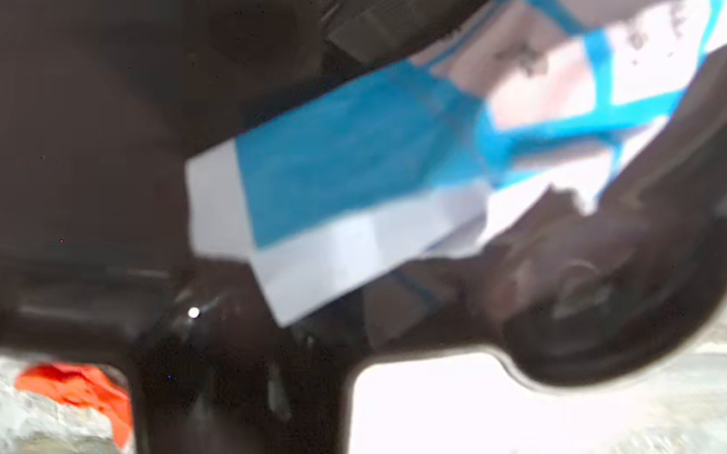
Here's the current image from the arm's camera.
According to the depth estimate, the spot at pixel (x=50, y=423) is 0.378m from the camera.
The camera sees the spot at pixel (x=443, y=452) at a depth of 0.436m.
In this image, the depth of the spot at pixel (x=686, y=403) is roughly 0.463m.
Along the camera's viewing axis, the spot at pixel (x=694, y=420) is 0.467m out.
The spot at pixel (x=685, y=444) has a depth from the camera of 0.468m.
